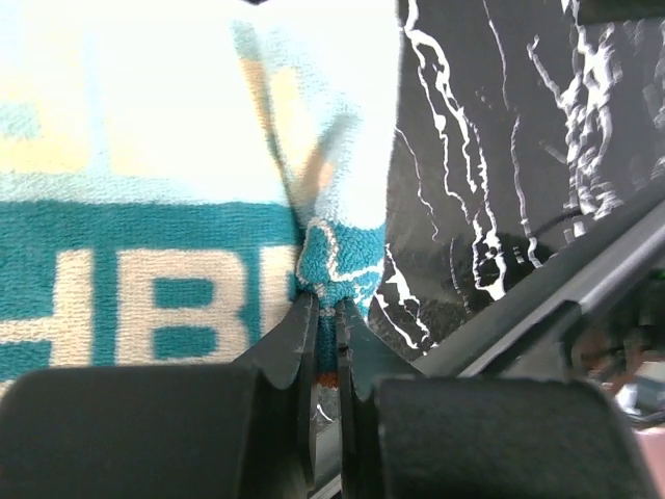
Q: Let me know the depth of the spot at x=36, y=278. [centimetres] No need to be exact. Return JSON.
A: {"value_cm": 10}
Q: What depth would a depth sensor at the camera report for the spot at x=222, y=74, in centimetres? No need to be exact. Return JSON.
A: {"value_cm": 12}
Q: Say the depth of the spot at x=43, y=441. [centimetres] No need to be exact. Return JSON.
A: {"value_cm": 3}
